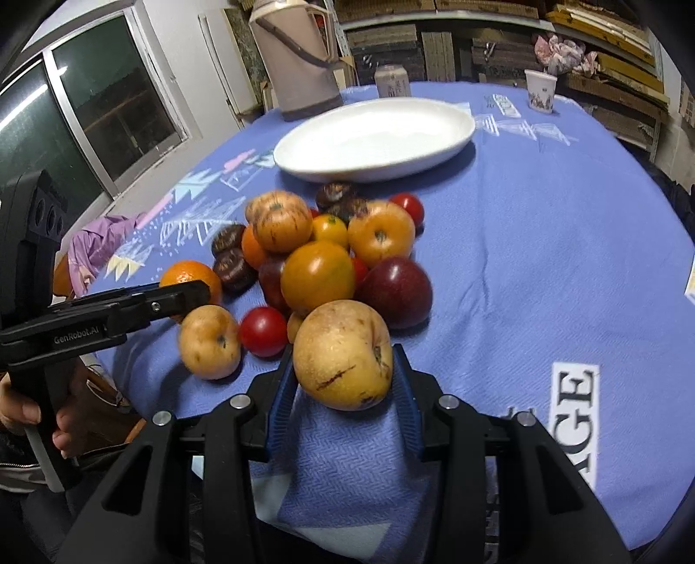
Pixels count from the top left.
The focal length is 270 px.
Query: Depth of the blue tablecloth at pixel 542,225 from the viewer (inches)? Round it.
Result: 7
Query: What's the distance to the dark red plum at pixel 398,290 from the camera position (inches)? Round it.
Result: 5
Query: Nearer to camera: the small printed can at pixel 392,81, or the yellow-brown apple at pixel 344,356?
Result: yellow-brown apple
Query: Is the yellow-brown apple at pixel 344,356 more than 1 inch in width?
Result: yep
